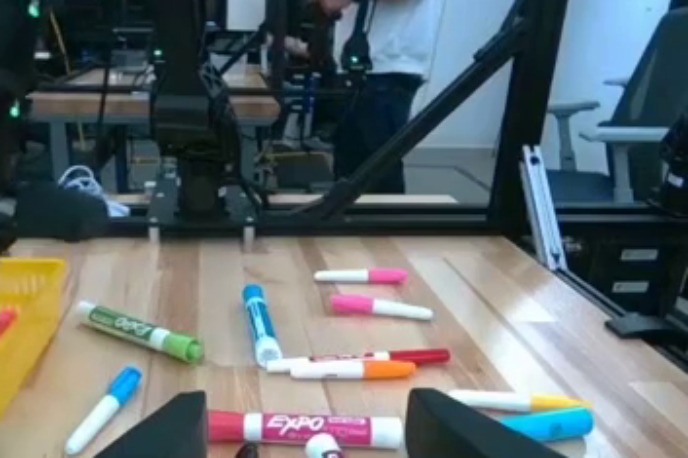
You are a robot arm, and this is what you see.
[request] Suppose the green marker near column 180, row 345 slid a tiny bit right within the picture. Would its on-screen distance from the pink marker near column 287, row 429 grow?
[reply] No
[request] In top-left-origin pixel coordinates, would checking whether the y of the pink marker near column 287, row 429 is below the y of the blue marker near column 266, row 345 numerically return true?
[reply] No
[request] If the green marker near column 180, row 345 and the pink marker near column 287, row 429 traded places in a tray, with the green marker near column 180, row 345 moving to where the pink marker near column 287, row 429 is, which way in the image would the green marker near column 180, row 345 move, left or right?
[reply] Right
